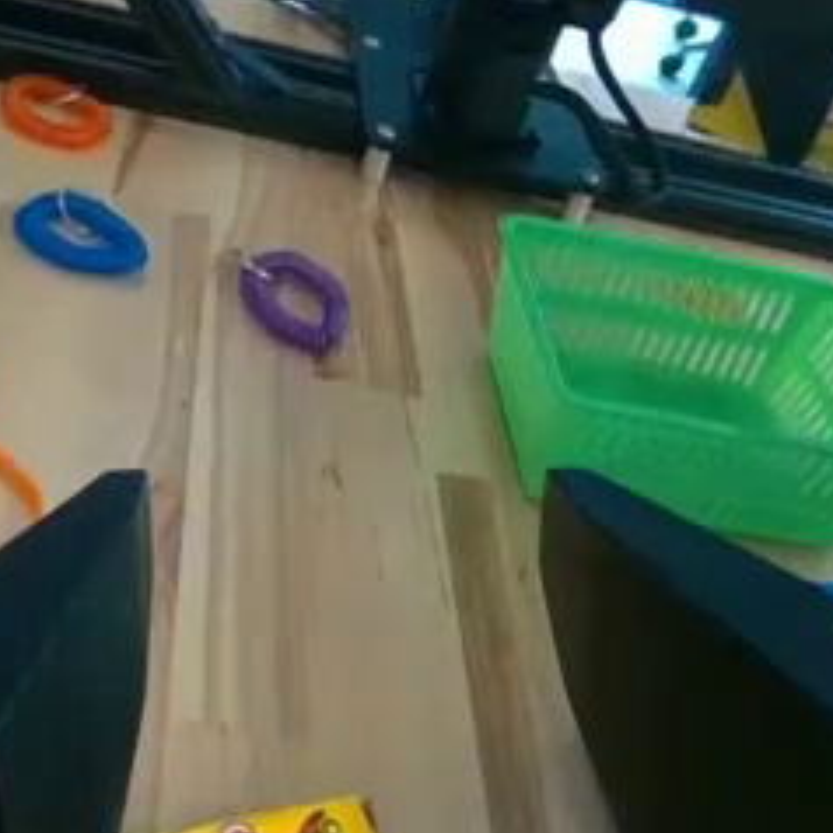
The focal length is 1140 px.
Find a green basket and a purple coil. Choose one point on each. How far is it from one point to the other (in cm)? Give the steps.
Green basket: pixel (701, 379), depth ≈ 48.0 cm
Purple coil: pixel (313, 334), depth ≈ 44.6 cm
Offset across the image ≈ 16.8 cm
Depth offset = 48.0 - 44.6 = 3.4 cm
Distance = √(offset across the image² + depth offset²) = √(16.8² + 3.4²) = 17.1 cm
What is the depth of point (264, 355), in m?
0.435
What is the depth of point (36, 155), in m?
0.509
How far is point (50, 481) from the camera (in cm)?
35.8
